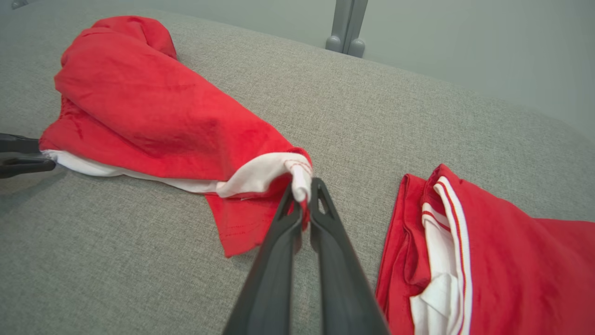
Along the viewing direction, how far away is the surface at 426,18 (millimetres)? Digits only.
465

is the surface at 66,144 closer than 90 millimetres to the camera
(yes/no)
no

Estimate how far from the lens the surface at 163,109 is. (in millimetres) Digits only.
167

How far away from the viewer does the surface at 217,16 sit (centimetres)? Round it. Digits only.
60

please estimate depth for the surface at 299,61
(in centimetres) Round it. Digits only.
29

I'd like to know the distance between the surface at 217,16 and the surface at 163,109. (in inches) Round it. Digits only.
22

